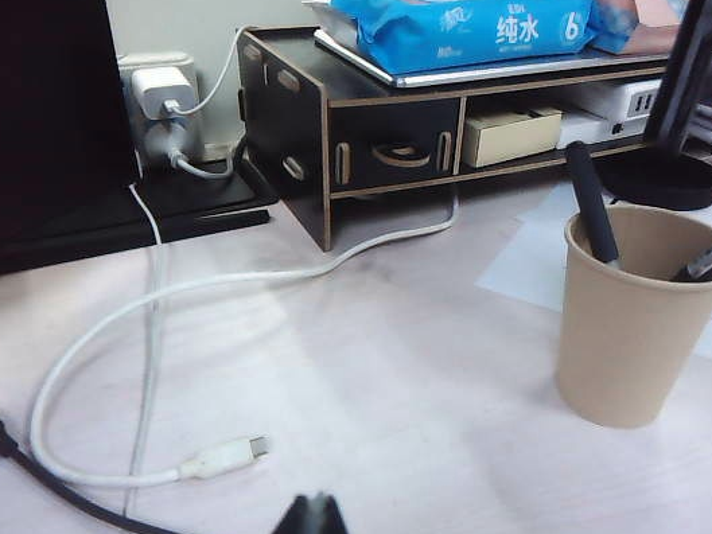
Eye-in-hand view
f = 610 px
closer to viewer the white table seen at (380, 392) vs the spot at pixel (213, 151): white table seen at (380, 392)
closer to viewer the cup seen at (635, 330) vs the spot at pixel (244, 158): cup seen at (635, 330)
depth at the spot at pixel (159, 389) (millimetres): 321
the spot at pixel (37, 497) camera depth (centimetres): 26.4
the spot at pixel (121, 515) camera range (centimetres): 25.1
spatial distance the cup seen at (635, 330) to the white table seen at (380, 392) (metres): 0.129
